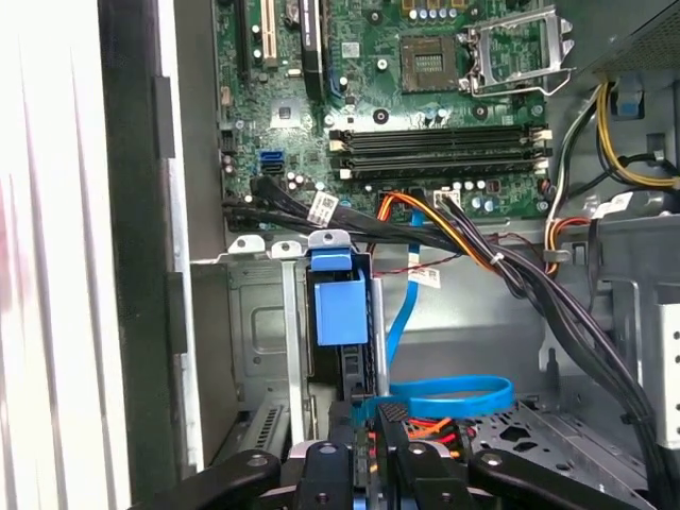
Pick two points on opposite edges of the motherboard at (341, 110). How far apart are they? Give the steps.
True span ~ 24.5 cm
Edge pixels: (220, 110), (545, 110)
Apparent span = 545 - 220 = 325 px
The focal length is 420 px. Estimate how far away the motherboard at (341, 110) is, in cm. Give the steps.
Distance from the camera = focal length * true span / apparent span = 420 * 24.5 / 325 = 31.7 cm
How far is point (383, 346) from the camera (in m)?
0.19
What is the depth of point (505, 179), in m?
0.32
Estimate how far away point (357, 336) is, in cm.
17.7
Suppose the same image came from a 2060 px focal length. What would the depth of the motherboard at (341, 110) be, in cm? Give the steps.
Distance from the camera = focal length * true span / apparent span = 2060 * 24.5 / 325 = 155.3 cm
